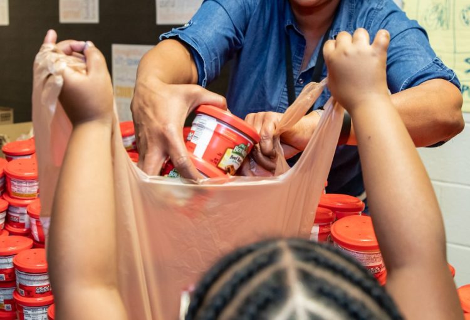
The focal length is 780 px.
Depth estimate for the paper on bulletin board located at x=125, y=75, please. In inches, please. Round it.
About 108 in from the camera.

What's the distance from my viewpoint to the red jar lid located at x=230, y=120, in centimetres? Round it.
I'd say 106 cm.

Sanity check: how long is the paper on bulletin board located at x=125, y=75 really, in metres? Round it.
0.27 m, roughly.

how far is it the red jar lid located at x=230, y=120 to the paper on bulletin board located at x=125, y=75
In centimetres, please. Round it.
Somewhere around 173 cm.

